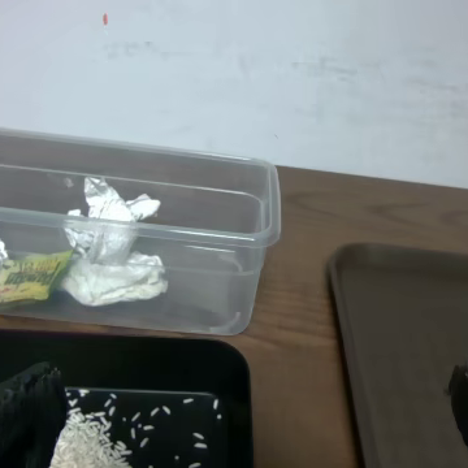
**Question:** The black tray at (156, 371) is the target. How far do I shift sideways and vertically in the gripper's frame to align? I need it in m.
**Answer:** 0.064 m left, then 0.125 m down.

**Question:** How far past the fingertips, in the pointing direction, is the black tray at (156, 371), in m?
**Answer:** 0.133 m.

